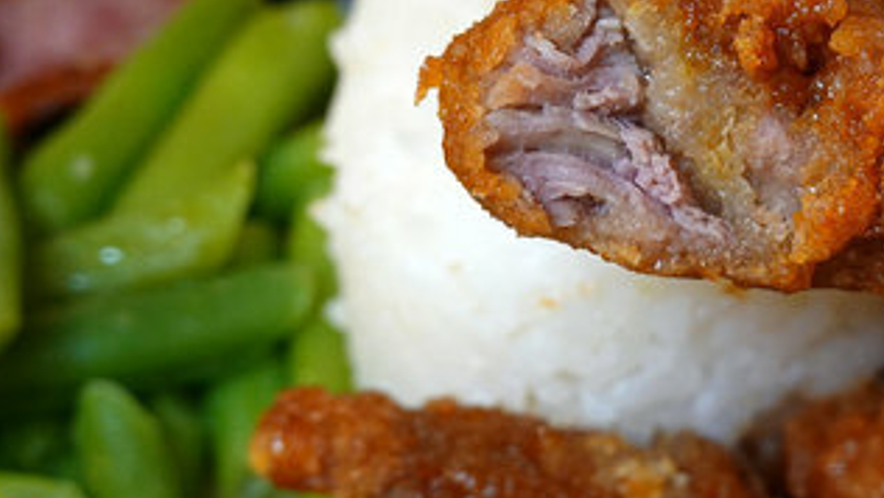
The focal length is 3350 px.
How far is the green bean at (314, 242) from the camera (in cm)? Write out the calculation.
Edges: (306, 200), (325, 297)
Actual size ≈ 1.2 cm
Size in pixels = √((325 - 306)² + (297 - 200)²) = 99 px
Distance = focal length × actual size / size in pixels = 3350 × 1.2 / 99 = 40.6 cm
